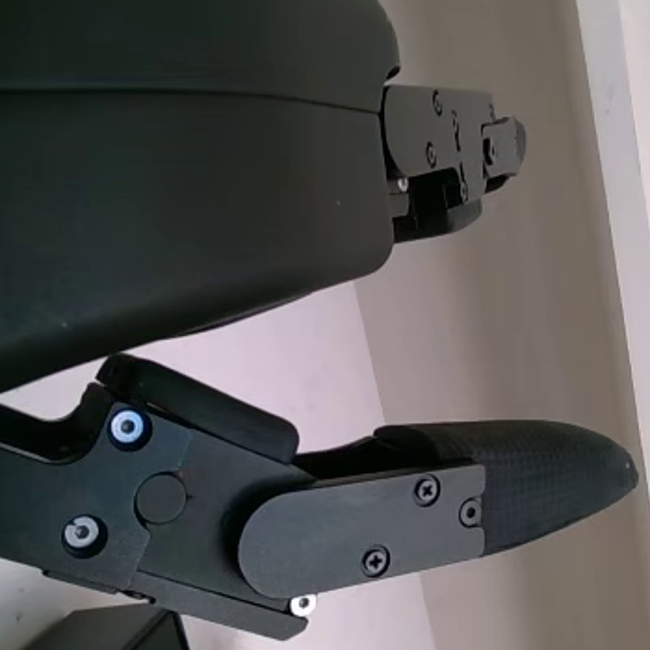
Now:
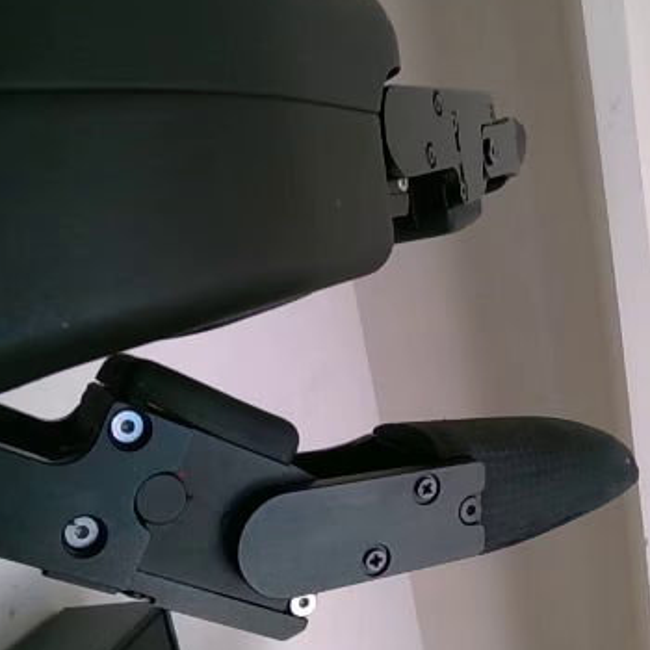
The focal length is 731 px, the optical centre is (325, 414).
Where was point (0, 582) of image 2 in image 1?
[6, 585]
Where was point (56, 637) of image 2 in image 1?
[64, 641]
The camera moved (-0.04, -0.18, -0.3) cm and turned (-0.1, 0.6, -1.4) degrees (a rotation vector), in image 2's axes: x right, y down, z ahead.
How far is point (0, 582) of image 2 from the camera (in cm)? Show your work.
Match in image 1: (6, 585)
Lens distortion: small
With the camera's turn undone = (6, 585) rotated by (0.1, -0.6, 1.4) degrees = (-7, 576)
Parallax in x = -7 - 0 = -7 px, too small to triangulate
Estimated depth ≈ 17.8 cm
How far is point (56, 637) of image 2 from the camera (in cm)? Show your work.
Match in image 1: (64, 641)
Lens distortion: small
With the camera's turn undone = (64, 641) rotated by (0.1, -0.6, 1.4) degrees = (50, 634)
Parallax in x = 50 - 56 = -6 px, too small to triangulate
Estimated depth ≈ 17.6 cm
